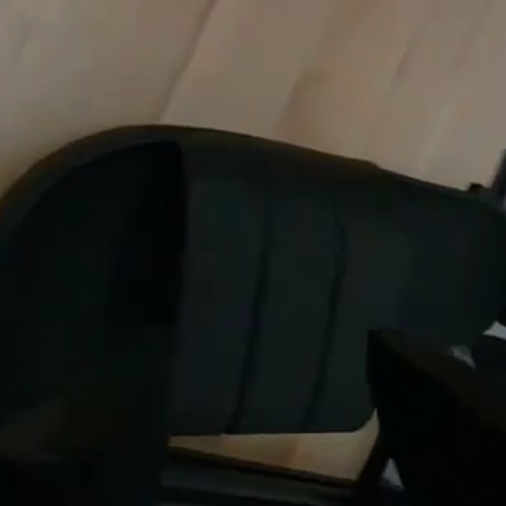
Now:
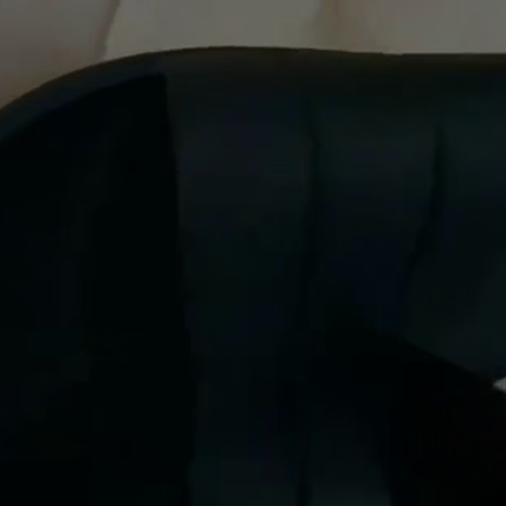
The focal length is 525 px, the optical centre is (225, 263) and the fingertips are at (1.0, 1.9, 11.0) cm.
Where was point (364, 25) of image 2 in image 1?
[311, 127]
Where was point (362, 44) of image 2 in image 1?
[307, 139]
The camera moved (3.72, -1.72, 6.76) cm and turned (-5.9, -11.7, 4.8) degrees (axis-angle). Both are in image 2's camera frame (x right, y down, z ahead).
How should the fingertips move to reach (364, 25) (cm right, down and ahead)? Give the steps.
In image 1: (311, 127)
Lens distortion: small
Without the rotation = (311, 127) rotated by (5.9, 11.7, -4.8) degrees = (416, 46)
Shift in x = 416 - 364 = 52 px
Pixels from centre = 416 - 225 = 191 px
Depth = (focal length * move right - pixels from centre * move ahead) / shift = (525 * 3.72 - 191 * 6.76) / 52 = (1953 - 1291.16) / 52 = 661.84 / 52 = 12.7 cm
Right of the camera = (x - centre x) * depth / focal length = (364 - 225) * 12.7 / 525 = 3.4 cm
Down from the camera = (y - centre y) * depth / focal length = (25 - 263) * 12.7 / 525 = -5.8 cm
From the fingertips = (right, down, depth) - fingertips = (3.4, -5.8, 12.7) - (1.0, 1.9, 11.0) = (2.4, -7.7, 1.7) cm
Between the fingers? no
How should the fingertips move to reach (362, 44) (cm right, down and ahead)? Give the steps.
In image 1: (307, 139)
Lens distortion: small
Without the rotation = (307, 139) rotated by (5.9, 11.7, -4.8) degrees = (412, 60)
Shift in x = 412 - 362 = 50 px
Pixels from centre = 412 - 225 = 187 px
Depth = (focal length * move right - pixels from centre * move ahead) / shift = (525 * 3.72 - 187 * 6.76) / 50 = (1953 - 1264.12) / 50 = 688.88 / 50 = 13.8 cm
Right of the camera = (x - centre x) * depth / focal length = (362 - 225) * 13.8 / 525 = 3.6 cm
Down from the camera = (y - centre y) * depth / focal length = (44 - 263) * 13.8 / 525 = -5.8 cm
From the fingertips = (right, down, depth) - fingertips = (3.6, -5.8, 13.8) - (1.0, 1.9, 11.0) = (2.6, -7.7, 2.8) cm
Between the fingers? no
